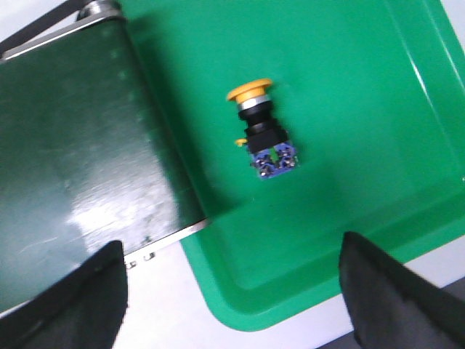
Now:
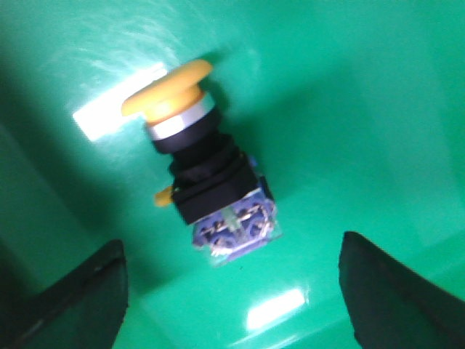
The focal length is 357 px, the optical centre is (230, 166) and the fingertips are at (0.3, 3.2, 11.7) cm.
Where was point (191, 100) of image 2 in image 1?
[259, 94]
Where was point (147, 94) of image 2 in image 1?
[242, 87]
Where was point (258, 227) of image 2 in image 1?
[286, 163]
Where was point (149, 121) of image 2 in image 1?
[239, 102]
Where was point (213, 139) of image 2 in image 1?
[267, 115]
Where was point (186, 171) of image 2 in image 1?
[253, 126]
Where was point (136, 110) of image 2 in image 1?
[234, 95]
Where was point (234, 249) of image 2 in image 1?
[273, 172]
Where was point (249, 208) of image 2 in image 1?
[283, 149]
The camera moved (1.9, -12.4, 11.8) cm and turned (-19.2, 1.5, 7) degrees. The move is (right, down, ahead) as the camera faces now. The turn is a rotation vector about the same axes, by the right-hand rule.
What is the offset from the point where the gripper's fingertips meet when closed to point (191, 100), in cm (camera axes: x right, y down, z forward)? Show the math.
Same point in image 1: (259, 94)
Lens distortion: small
Without the rotation = (259, 94) rotated by (19.2, -1.5, -7) degrees = (235, -48)
Disparity in y = -48 - 100 = -148 px
Pixels from centre = -48 - 166 = -214 px
Depth = (focal length * move down - pixels from centre * move ahead) / disparity = (357 * (-12.4) - (-214) * 11.8) / (-148) = (-4426.8 - (-2525.2)) / (-148) = -1901.6 / (-148) = 12.8 cm
Right of the camera = (x - centre x) * depth / focal length = (191 - 230) * 12.8 / 357 = -1.4 cm
Down from the camera = (y - centre y) * depth / focal length = (100 - 166) * 12.8 / 357 = -2.4 cm
Offset = (right, down, depth) - fingertips = (-1.4, -2.4, 12.8) - (0.3, 3.2, 11.7) = (-1.7, -5.6, 1.1) cm
Between the fingers? no
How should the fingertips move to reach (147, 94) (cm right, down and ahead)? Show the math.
Same point in image 1: (242, 87)
Lens distortion: small
Without the rotation = (242, 87) rotated by (19.2, -1.5, -7) degrees = (214, -54)
Disparity in y = -54 - 94 = -148 px
Pixels from centre = -54 - 166 = -220 px
Depth = (focal length * move down - pixels from centre * move ahead) / disparity = (357 * (-12.4) - (-220) * 11.8) / (-148) = (-4426.8 - (-2596)) / (-148) = -1830.8 / (-148) = 12.4 cm
Right of the camera = (x - centre x) * depth / focal length = (147 - 230) * 12.4 / 357 = -2.9 cm
Down from the camera = (y - centre y) * depth / focal length = (94 - 166) * 12.4 / 357 = -2.5 cm
Offset = (right, down, depth) - fingertips = (-2.9, -2.5, 12.4) - (0.3, 3.2, 11.7) = (-3.2, -5.7, 0.7) cm
Between the fingers? no
